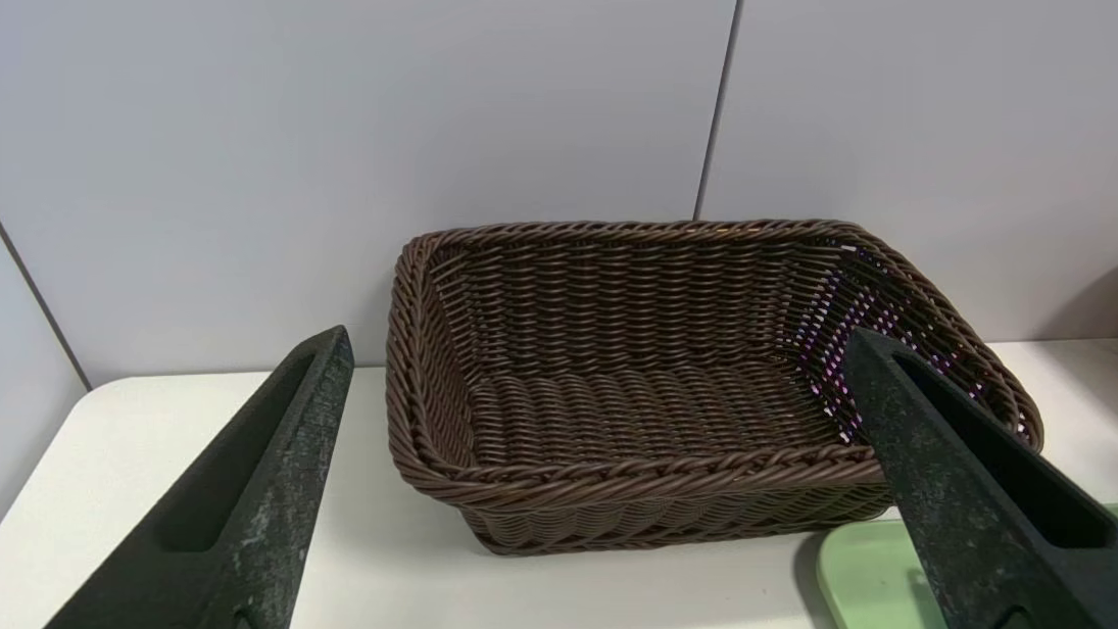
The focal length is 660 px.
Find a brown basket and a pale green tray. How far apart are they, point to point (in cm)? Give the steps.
Brown basket: pixel (623, 415), depth ~ 42.1 cm
Pale green tray: pixel (877, 593), depth ~ 33.4 cm
Gap across the image ~ 14.6 cm
Depth gap = 42.1 - 33.4 = 8.7 cm
Distance = sqrt(gap across the image**2 + depth gap**2) = sqrt(14.6**2 + 8.7**2) = 17.0 cm
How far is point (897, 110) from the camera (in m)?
0.384
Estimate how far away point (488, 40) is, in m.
0.340
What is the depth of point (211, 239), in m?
0.396
